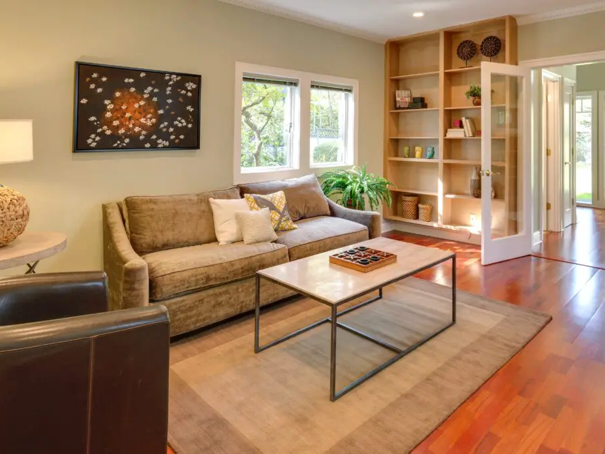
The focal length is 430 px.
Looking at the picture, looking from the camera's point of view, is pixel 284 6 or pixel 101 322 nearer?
pixel 101 322

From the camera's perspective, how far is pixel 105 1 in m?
3.18

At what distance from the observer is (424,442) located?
6.18 feet

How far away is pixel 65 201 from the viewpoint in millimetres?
3135

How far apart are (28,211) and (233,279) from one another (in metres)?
1.32

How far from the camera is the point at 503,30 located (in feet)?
16.3

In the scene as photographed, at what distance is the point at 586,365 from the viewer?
2.51 metres

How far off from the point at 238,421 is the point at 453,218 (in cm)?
449

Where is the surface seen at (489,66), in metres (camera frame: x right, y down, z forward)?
(1.93, -1.65, 4.47)

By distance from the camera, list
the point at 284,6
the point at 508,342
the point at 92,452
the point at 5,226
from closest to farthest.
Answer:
the point at 92,452 < the point at 5,226 < the point at 508,342 < the point at 284,6

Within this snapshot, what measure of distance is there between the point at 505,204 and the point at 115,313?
4608 mm

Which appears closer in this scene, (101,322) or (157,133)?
(101,322)

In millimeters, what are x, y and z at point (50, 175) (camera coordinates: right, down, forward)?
(-1810, -366, 3042)

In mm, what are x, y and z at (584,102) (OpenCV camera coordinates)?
(5062, -2233, 7836)

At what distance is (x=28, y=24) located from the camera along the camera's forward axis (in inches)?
112

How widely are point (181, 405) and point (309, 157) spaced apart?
132 inches

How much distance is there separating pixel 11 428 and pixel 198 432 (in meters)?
0.89

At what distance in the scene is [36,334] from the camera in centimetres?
123

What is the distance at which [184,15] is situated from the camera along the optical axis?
11.9ft

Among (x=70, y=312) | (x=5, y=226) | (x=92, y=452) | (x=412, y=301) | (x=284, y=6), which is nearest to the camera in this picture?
(x=92, y=452)

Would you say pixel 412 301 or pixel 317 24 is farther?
pixel 317 24

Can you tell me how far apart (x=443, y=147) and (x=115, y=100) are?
3.87 meters

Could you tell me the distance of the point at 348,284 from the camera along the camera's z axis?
2406 mm
